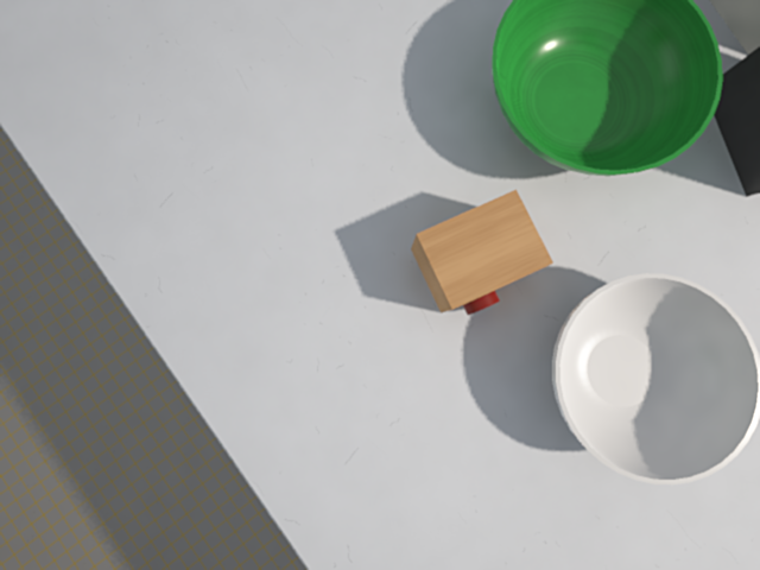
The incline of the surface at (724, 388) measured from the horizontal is 61 degrees.
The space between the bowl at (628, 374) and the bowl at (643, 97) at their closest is 6.8cm.
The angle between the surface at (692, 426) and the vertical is 38 degrees.
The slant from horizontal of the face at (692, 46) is 67 degrees.
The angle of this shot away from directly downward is 7 degrees.
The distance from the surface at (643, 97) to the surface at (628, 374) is 21.7cm.
